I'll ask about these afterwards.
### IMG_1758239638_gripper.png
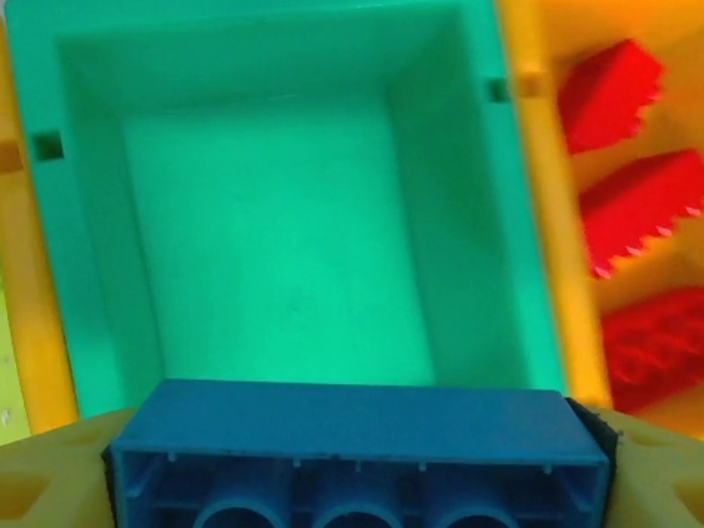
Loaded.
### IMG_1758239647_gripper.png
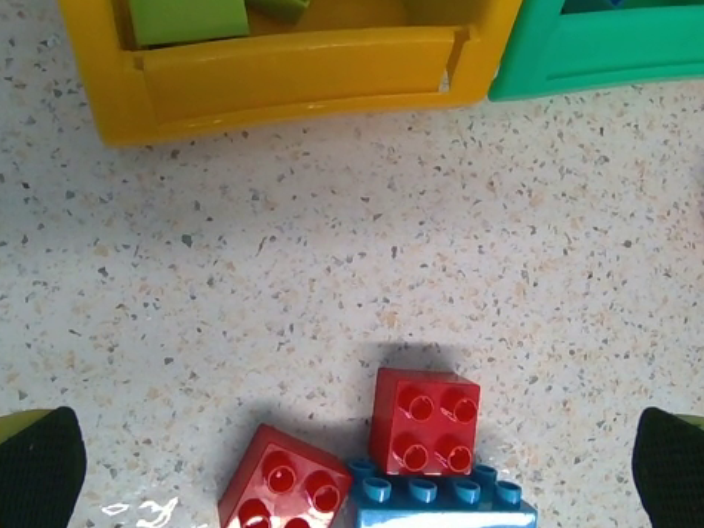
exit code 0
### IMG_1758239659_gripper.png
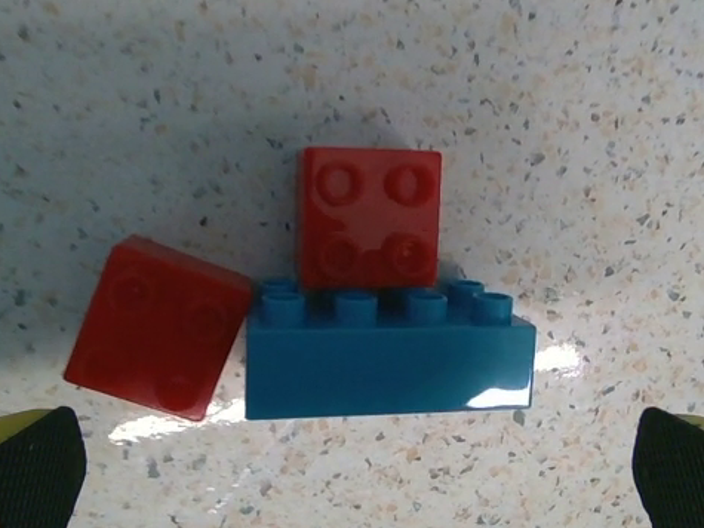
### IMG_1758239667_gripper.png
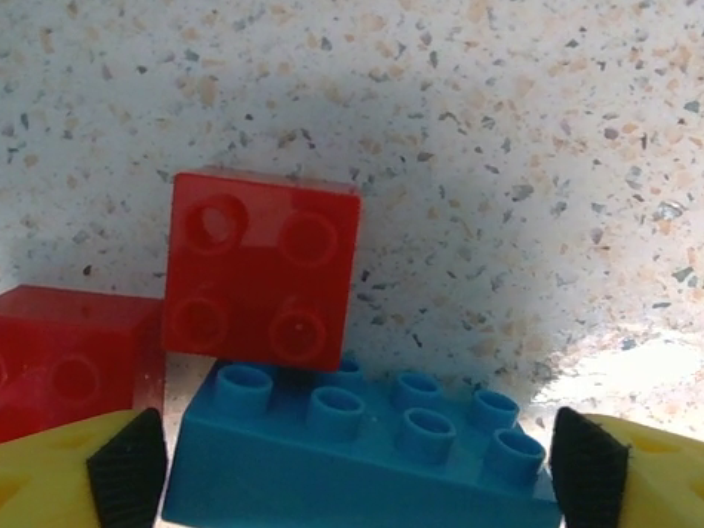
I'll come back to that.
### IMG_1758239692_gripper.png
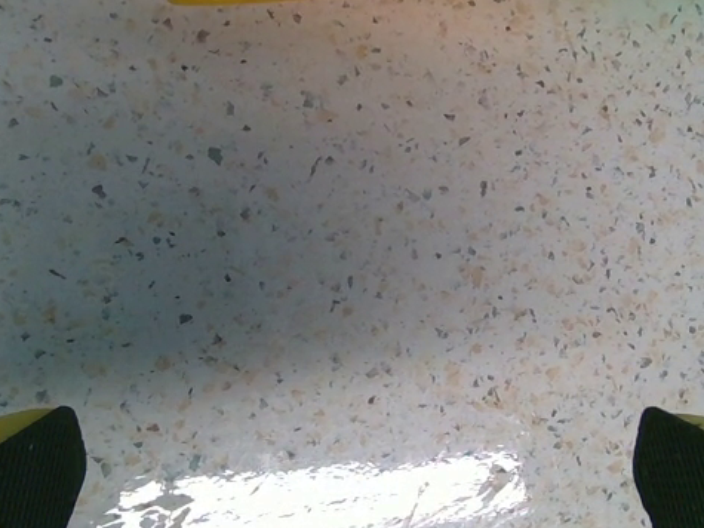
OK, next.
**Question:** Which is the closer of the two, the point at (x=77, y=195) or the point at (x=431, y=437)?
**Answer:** The point at (x=77, y=195).

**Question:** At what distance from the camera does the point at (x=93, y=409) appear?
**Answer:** 0.135 metres.

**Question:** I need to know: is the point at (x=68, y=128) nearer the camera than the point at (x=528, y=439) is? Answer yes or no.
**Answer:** Yes.

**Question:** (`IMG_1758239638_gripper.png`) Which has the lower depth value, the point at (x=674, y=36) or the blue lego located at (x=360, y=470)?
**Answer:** The blue lego located at (x=360, y=470).

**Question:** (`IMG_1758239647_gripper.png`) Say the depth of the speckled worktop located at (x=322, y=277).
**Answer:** 0.205 metres.

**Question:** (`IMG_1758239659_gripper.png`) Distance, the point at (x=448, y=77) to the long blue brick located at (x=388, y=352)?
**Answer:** 0.073 metres.

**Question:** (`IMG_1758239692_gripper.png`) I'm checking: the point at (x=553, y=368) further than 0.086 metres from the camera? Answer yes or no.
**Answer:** Yes.

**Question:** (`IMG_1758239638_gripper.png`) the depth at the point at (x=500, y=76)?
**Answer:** 0.150 metres.

